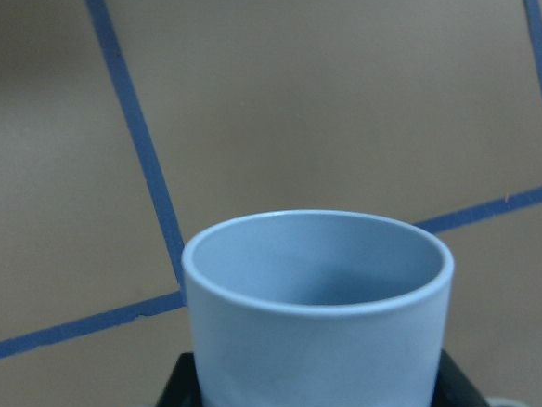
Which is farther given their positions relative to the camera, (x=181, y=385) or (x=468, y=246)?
(x=468, y=246)

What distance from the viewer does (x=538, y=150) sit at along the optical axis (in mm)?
261

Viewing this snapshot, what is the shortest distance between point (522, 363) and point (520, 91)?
17.2 cm

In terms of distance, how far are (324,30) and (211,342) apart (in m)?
0.193

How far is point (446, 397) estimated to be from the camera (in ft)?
0.399

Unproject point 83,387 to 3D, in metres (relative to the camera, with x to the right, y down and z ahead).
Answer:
(-0.110, 0.107, 0.250)

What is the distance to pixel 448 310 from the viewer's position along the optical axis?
0.265m

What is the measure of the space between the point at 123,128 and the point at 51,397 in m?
0.161

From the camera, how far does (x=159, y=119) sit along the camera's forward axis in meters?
0.240

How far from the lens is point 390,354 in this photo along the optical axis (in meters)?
0.109

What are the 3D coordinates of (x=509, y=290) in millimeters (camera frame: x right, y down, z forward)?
(150, 55, 267)

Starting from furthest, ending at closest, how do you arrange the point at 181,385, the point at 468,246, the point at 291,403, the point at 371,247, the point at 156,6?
1. the point at 468,246
2. the point at 156,6
3. the point at 371,247
4. the point at 181,385
5. the point at 291,403

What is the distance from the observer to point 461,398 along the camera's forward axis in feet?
0.376

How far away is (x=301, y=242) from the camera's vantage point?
0.533 ft

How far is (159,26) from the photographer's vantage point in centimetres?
23.6

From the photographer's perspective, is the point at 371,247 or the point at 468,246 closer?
the point at 371,247

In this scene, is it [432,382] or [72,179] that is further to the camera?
[72,179]

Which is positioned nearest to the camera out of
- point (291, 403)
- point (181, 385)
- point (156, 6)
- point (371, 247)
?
point (291, 403)

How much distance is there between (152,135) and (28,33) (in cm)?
8.2

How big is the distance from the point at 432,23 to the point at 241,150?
0.132m

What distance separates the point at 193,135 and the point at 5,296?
0.456 ft

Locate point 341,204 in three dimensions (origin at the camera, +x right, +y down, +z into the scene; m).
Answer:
(0.042, 0.001, 0.254)

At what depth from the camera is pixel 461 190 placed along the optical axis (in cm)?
25.9
